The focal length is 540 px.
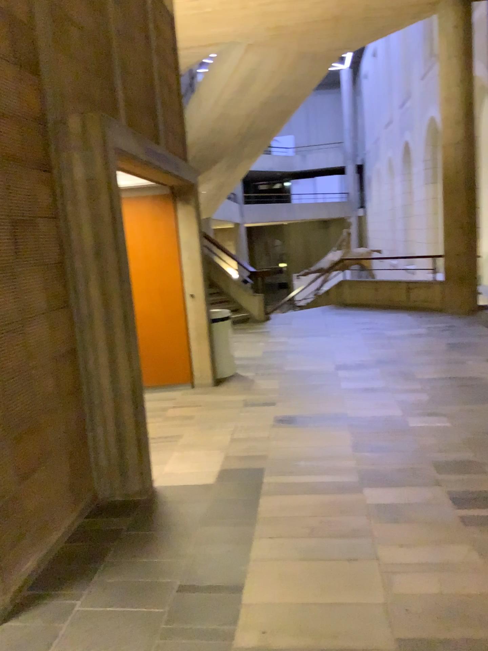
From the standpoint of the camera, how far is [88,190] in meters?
3.07

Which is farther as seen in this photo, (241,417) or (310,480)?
(241,417)

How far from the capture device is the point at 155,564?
8.46ft

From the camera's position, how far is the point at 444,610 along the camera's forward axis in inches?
83.9

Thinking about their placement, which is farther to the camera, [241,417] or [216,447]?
[241,417]

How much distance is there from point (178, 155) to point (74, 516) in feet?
9.70

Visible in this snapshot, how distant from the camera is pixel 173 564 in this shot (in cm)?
257

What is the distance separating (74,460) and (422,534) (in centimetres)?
189

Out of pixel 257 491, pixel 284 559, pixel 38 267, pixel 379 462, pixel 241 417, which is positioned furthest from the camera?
pixel 241 417

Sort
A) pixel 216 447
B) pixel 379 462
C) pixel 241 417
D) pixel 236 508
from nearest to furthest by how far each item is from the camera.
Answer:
1. pixel 236 508
2. pixel 379 462
3. pixel 216 447
4. pixel 241 417

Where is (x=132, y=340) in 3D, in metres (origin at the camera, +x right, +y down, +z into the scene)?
(-0.66, 0.13, 3.23)

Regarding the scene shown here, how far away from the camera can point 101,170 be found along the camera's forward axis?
3102 millimetres

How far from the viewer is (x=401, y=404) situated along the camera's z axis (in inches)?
179

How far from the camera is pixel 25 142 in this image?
2697 mm

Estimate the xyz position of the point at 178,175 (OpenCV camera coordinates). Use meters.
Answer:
(-0.56, -1.22, 4.64)

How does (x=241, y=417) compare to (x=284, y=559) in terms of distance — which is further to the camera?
(x=241, y=417)

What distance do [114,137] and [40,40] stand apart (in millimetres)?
604

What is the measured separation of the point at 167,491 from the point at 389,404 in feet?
7.03

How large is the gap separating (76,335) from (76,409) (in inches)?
16.8

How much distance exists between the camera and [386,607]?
2172 millimetres

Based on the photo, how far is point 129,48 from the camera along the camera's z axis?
423cm

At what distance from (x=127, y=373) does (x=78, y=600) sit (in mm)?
1239

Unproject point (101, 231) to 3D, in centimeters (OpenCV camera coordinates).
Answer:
(-81, -50, 311)
